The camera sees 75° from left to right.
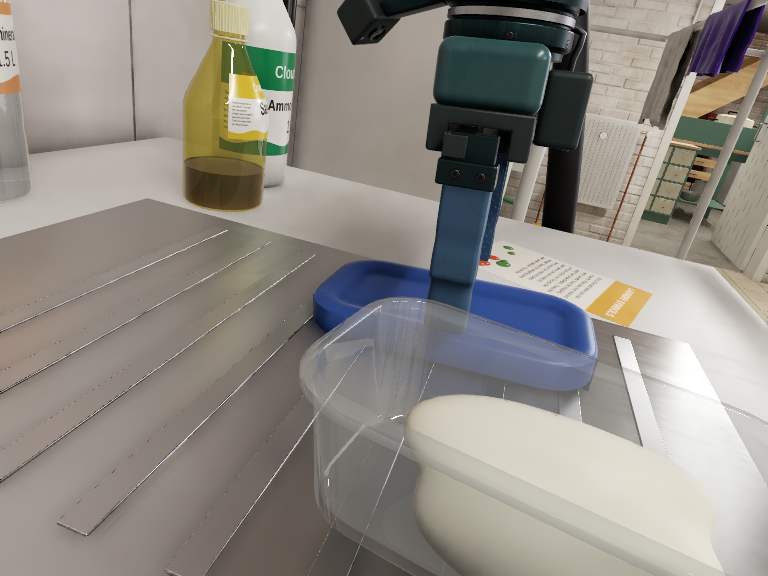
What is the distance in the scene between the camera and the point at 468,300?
240 millimetres

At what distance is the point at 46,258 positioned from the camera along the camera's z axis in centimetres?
32.1

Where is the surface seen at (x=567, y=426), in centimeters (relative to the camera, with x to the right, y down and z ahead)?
(6.2, 4.7, 17.0)

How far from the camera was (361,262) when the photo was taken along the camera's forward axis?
0.36m

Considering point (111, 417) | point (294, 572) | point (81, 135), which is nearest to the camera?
point (294, 572)

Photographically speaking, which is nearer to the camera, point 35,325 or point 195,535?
point 195,535

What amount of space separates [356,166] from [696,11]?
349.2 centimetres

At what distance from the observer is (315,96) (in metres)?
1.07

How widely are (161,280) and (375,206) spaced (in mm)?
293

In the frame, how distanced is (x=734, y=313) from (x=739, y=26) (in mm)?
815

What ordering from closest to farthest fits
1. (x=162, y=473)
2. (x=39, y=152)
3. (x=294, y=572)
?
(x=294, y=572), (x=162, y=473), (x=39, y=152)

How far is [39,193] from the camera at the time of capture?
428 mm

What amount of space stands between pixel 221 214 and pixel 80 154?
23.2cm

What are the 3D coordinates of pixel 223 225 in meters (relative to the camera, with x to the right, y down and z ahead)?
(-0.137, -0.053, 0.427)

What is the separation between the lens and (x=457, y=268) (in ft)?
0.76

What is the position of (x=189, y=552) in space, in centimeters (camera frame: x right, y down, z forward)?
(-6.1, 8.3, 15.7)

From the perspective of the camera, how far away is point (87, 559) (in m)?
0.15

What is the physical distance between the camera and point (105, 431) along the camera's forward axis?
0.20 metres

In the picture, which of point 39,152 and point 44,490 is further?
point 39,152

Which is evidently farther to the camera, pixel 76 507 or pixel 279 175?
pixel 279 175

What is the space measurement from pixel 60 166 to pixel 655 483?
1.872 feet

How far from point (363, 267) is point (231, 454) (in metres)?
0.18

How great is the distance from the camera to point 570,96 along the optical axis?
0.789 ft
